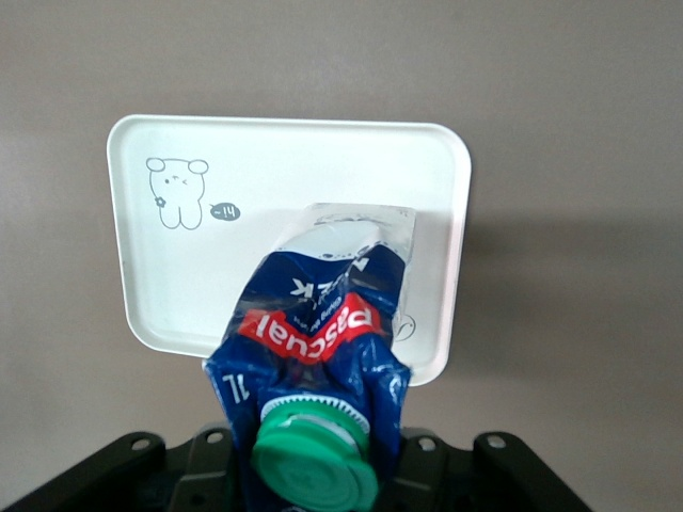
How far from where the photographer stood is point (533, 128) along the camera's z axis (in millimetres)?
302

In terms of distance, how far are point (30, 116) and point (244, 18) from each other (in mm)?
228

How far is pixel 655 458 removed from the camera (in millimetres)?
351

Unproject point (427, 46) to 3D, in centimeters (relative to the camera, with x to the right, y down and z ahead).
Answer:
(6.1, -15.5, 30.1)

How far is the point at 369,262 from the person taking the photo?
15.7cm

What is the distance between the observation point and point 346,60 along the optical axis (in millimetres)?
314

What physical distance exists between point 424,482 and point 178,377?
383 millimetres

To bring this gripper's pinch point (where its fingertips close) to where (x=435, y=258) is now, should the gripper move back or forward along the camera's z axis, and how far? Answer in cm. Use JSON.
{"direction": "forward", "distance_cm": 17.6}

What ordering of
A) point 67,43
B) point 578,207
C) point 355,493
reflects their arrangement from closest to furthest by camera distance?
point 355,493, point 578,207, point 67,43

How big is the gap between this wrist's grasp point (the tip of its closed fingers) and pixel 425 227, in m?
0.205

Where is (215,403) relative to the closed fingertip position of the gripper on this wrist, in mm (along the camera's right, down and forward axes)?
(-123, 92, 263)

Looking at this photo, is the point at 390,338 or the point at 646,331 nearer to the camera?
the point at 390,338

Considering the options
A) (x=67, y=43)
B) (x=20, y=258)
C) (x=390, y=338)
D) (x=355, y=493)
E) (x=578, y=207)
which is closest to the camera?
(x=355, y=493)

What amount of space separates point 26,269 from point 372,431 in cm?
46.5

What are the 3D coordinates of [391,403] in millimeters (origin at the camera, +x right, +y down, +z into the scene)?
(12, 39, 109)

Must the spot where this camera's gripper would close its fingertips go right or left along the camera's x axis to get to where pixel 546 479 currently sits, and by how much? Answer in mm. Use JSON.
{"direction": "right", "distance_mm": 57}

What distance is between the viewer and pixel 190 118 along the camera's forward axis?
1.134 feet

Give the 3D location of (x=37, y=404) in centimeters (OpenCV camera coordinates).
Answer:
(-35.8, 17.2, 47.8)

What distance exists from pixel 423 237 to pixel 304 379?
9.50 inches

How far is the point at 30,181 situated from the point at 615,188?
514 mm

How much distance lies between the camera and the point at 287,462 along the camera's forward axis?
10.5cm

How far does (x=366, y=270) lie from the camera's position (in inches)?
5.95

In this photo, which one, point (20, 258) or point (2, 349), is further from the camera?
point (2, 349)

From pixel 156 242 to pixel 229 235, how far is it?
0.077 meters

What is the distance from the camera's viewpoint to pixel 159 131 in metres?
0.357

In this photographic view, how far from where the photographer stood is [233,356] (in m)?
0.114

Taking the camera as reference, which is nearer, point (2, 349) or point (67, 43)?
point (67, 43)
